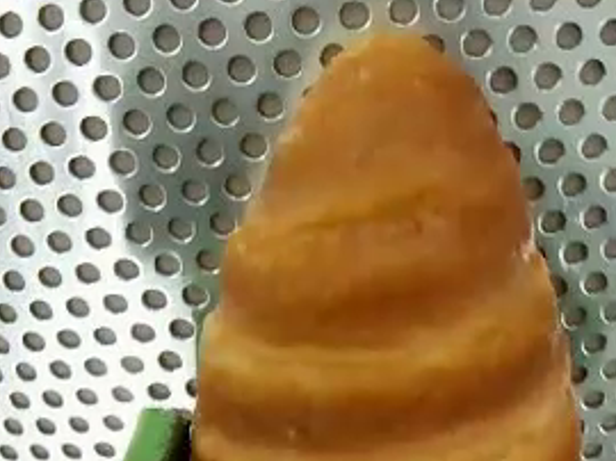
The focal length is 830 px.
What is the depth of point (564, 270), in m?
0.157
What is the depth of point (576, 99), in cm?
14.6
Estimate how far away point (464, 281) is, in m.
0.117
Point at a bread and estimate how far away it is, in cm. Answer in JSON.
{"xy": [388, 322], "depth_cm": 11.6}
